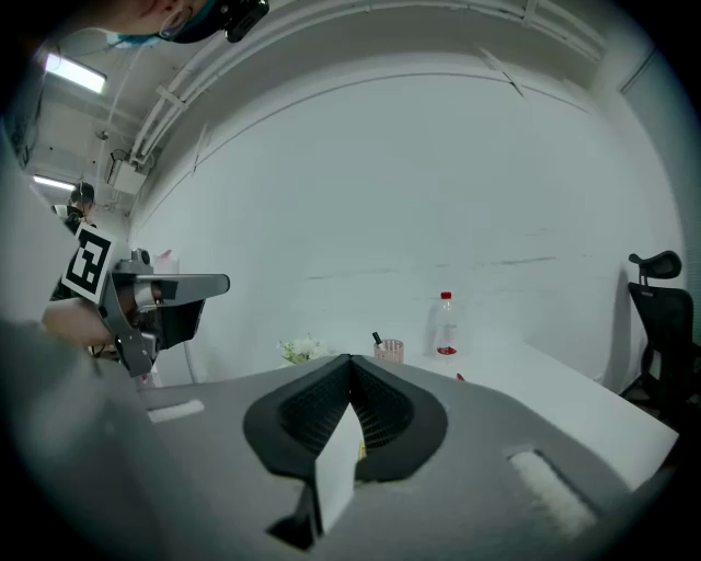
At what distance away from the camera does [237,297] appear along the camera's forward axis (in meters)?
0.760

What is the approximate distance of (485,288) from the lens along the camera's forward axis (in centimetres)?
46.8

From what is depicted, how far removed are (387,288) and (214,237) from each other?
103.9cm

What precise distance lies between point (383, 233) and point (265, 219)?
55.2 cm

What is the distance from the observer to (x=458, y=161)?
485 millimetres

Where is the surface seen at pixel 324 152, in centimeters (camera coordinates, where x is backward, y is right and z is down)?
(-63.1, -12.0, -55.7)

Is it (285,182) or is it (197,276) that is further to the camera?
(285,182)

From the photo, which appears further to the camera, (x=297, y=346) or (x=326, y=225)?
(x=326, y=225)

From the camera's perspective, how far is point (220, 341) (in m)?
0.803

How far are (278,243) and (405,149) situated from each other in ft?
2.159

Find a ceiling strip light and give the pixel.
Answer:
[78, 76]

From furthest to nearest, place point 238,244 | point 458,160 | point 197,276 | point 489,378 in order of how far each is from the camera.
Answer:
point 238,244, point 458,160, point 489,378, point 197,276

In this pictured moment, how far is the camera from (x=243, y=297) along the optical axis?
74.6 cm

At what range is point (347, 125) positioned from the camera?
601 millimetres

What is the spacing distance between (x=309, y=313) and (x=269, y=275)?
0.257 meters

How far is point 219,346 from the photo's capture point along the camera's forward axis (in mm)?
804

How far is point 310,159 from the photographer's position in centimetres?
64.9

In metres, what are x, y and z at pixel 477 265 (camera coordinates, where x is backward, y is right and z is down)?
(-0.478, 0.421, -0.041)
